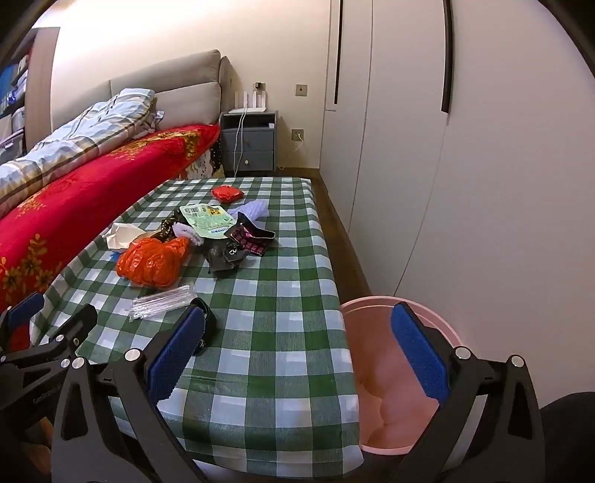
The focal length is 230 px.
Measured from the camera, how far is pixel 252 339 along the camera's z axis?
9.51 inches

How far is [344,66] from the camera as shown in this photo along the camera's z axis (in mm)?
836

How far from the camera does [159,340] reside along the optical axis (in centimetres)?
6.9

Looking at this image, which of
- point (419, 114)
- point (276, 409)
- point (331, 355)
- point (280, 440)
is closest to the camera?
point (280, 440)

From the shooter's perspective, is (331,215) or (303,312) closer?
(303,312)

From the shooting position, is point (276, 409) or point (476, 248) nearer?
point (276, 409)

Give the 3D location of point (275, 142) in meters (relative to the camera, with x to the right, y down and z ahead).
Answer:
(-0.129, -0.589, 1.233)

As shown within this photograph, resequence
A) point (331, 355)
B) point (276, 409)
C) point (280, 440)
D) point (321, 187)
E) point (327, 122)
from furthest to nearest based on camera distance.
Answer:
point (321, 187) → point (327, 122) → point (331, 355) → point (276, 409) → point (280, 440)

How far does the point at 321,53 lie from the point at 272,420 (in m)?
1.832

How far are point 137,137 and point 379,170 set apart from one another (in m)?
1.200

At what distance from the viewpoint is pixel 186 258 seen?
1.164ft

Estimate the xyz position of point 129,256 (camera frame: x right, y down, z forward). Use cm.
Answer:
(-23.5, 1.7, 25.7)

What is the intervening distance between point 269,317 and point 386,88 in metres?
0.628

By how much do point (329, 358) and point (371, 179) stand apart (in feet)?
1.937

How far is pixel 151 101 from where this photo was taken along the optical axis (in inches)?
38.33

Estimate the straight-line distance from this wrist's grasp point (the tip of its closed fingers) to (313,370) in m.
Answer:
0.128

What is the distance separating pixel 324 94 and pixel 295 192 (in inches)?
47.89

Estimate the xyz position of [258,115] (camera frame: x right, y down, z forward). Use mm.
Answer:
(-235, -778, 1210)

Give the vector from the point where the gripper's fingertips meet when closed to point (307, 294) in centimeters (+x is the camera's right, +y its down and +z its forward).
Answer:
(1.3, 3.2, 17.8)

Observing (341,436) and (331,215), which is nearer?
(341,436)

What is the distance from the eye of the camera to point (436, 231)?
1.172 feet

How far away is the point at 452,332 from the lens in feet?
0.921

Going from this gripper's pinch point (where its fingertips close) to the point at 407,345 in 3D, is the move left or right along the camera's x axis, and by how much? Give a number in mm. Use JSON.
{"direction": "right", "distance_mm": 46}

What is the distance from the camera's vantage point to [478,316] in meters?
0.238

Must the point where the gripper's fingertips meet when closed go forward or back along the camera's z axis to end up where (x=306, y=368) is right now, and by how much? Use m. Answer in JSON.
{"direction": "forward", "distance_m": 0.085}

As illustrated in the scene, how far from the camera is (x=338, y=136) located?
1.069 m

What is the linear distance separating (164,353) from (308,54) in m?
1.780
